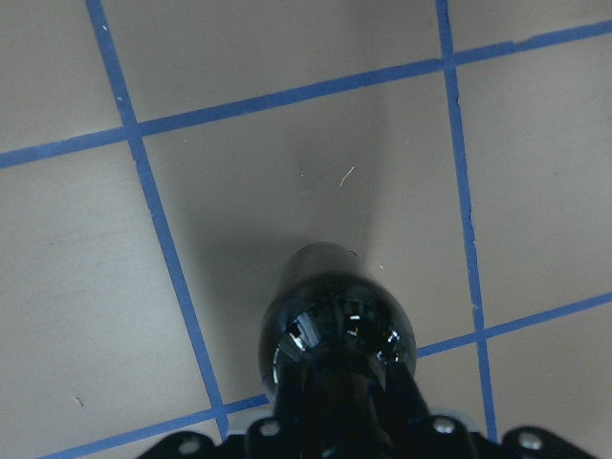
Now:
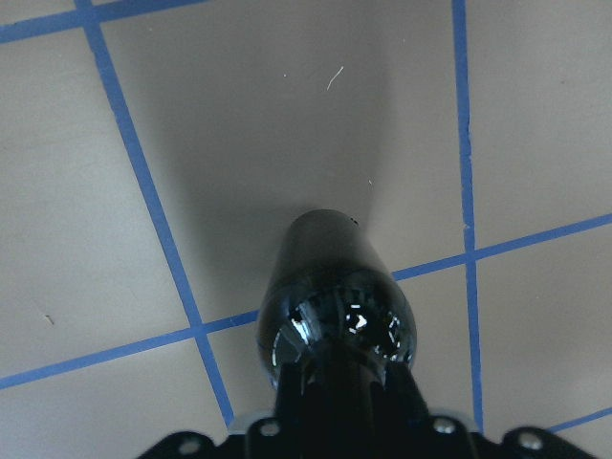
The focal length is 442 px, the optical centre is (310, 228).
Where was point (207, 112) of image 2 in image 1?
[232, 208]
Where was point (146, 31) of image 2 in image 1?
[182, 142]
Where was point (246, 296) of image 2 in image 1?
hidden
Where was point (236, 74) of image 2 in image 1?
[259, 175]
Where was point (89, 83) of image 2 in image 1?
[130, 187]
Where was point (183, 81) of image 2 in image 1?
[212, 183]
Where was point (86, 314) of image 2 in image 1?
[114, 396]
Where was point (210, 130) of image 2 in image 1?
[235, 224]
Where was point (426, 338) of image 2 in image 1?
hidden
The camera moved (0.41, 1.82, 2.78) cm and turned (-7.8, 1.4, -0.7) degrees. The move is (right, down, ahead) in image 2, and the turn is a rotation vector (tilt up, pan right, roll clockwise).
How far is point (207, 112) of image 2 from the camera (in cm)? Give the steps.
In image 1: (232, 208)
Lens distortion: small
Without the rotation = (232, 208) rotated by (7.8, -1.4, 0.7) degrees = (220, 146)
Parallax in y = 146 - 112 = 34 px
Pixels from centre = 146 - 228 = -82 px
Depth = (focal length * move down - pixels from centre * move ahead) / parallax = (442 * 1.82 - (-82) * 2.78) / 34 = (804.44 - (-227.96)) / 34 = 1032.4 / 34 = 30.4 cm
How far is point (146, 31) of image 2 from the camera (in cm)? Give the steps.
In image 1: (182, 142)
Lens distortion: small
Without the rotation = (182, 142) rotated by (7.8, -1.4, 0.7) degrees = (167, 75)
Parallax in y = 75 - 31 = 44 px
Pixels from centre = 75 - 228 = -153 px
Depth = (focal length * move down - pixels from centre * move ahead) / parallax = (442 * 1.82 - (-153) * 2.78) / 44 = (804.44 - (-425.34)) / 44 = 1229.78 / 44 = 27.9 cm
